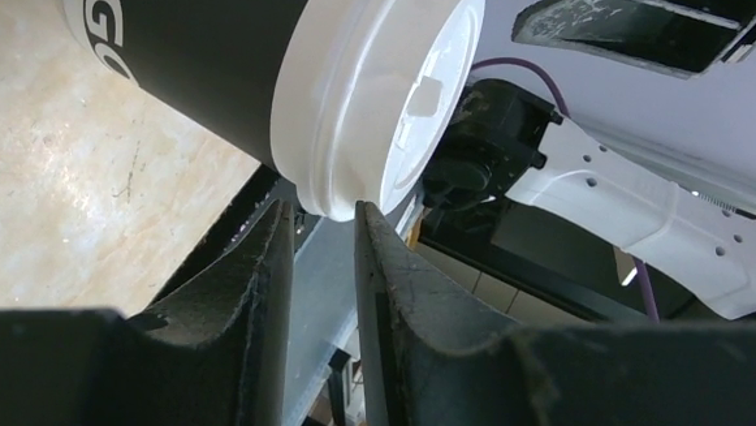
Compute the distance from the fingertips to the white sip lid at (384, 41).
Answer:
approx. 0.048 metres
